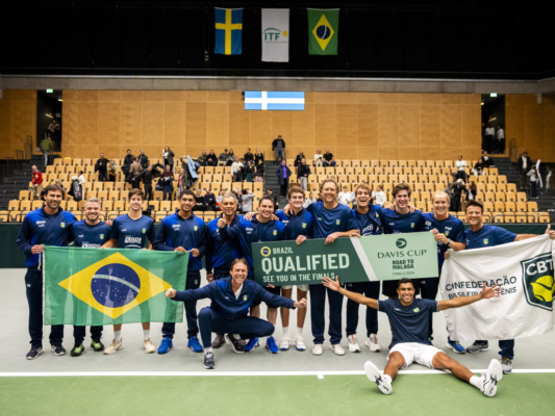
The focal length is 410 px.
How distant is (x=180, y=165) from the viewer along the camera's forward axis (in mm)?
22859

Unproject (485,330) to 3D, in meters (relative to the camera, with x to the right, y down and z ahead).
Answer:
(2.88, 1.69, 5.57)

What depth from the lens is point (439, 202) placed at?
5.82 m

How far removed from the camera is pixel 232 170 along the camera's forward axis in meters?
19.7

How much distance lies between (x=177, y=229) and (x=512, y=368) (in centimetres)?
502

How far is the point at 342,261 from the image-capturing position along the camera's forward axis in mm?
5771

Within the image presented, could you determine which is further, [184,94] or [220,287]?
[184,94]

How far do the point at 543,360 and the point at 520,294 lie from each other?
3.13ft

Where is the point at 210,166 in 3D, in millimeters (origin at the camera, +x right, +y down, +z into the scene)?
(-3409, -2106, 20888)

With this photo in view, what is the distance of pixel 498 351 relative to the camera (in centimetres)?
601

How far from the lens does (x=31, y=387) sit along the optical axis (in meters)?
4.77

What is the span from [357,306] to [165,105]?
68.0 feet

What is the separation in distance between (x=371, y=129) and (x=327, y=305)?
16803 millimetres

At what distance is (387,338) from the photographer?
21.7ft

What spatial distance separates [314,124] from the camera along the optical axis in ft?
78.6

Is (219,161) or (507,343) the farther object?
(219,161)

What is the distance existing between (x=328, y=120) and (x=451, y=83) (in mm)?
7594

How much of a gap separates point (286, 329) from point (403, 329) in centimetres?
178

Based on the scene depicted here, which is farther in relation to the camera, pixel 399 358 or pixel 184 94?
pixel 184 94

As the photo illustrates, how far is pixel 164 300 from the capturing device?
6.01 metres

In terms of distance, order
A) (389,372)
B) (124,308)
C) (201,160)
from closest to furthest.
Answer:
(389,372) < (124,308) < (201,160)

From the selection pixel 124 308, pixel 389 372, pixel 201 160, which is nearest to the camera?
pixel 389 372

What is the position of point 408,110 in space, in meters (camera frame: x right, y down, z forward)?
(7.76, -5.76, 23.94)
